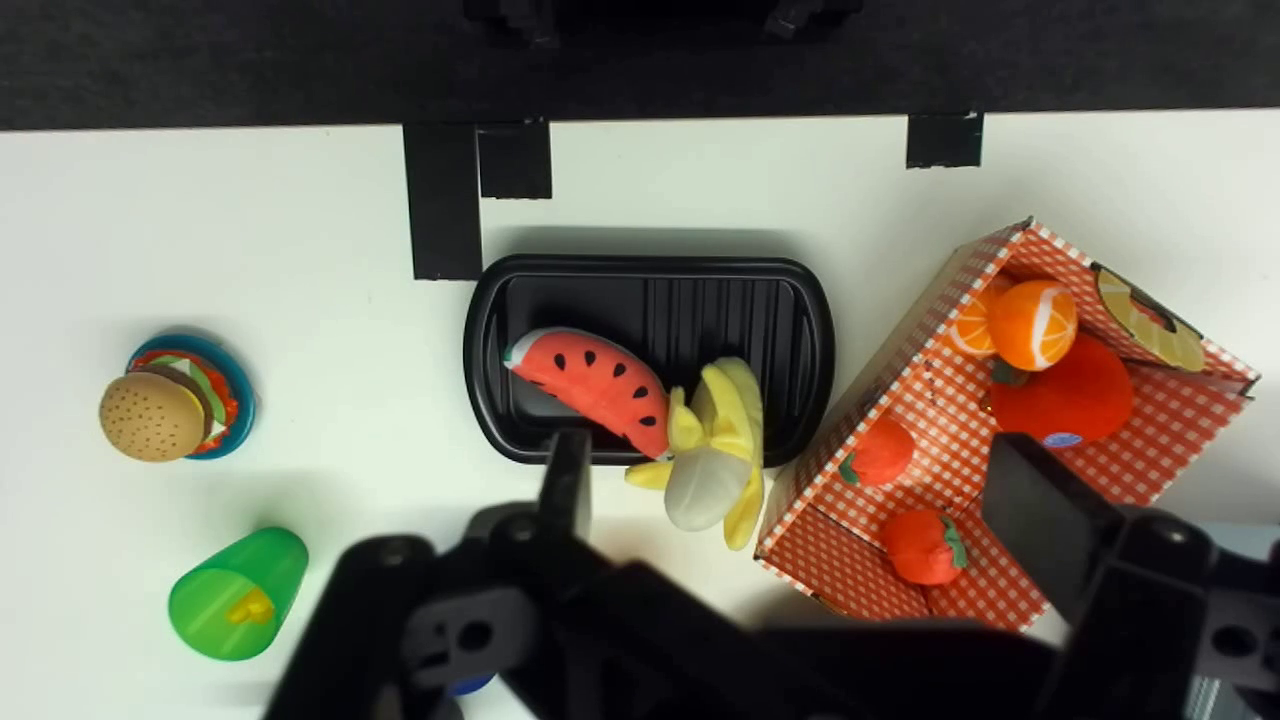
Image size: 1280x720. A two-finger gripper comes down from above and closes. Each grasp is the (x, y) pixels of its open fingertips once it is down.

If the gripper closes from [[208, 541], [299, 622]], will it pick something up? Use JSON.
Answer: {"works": true}

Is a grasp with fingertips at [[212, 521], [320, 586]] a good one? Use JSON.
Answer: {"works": false, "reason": "slips"}

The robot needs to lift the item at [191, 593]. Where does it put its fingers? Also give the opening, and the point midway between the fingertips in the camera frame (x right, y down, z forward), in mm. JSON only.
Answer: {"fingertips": [[199, 549], [296, 621]], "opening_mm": 90, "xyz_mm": [-300, 170, 558]}

